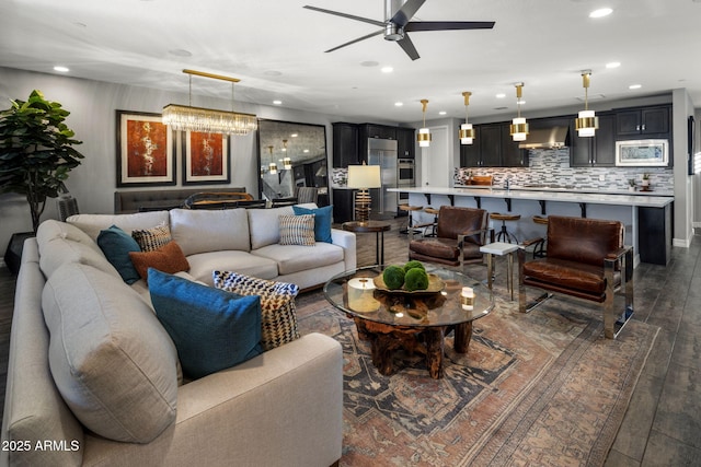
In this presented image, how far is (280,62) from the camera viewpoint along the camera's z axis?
15.2 ft

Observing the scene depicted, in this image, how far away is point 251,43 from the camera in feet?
12.9

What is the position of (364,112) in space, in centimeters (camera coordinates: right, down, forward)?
(30, -267, 848)

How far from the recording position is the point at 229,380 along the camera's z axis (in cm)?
128

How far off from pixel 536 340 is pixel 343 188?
6.42 metres

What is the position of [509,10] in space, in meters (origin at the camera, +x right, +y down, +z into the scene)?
(1.31, -1.84, 3.18)

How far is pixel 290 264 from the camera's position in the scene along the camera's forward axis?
3750mm

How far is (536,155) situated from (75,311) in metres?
9.26

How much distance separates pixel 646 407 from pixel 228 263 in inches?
121

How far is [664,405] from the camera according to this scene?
6.78 ft

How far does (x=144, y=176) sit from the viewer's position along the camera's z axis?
617 cm

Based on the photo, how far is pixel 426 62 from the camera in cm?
467

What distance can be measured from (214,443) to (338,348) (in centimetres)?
56

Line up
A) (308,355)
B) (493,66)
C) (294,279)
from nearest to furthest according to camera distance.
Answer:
(308,355) < (294,279) < (493,66)

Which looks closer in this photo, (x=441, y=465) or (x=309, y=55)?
(x=441, y=465)

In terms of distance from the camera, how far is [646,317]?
3281 mm

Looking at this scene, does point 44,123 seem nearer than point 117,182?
Yes

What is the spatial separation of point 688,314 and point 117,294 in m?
4.25

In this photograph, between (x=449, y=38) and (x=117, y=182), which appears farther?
(x=117, y=182)

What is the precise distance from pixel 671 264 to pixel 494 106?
14.3ft

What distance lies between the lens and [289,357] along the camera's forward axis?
1.43m

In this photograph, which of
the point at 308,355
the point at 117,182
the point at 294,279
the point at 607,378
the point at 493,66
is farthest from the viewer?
the point at 117,182

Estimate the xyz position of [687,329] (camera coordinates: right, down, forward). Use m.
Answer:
(2.63, 0.75, 3.01)
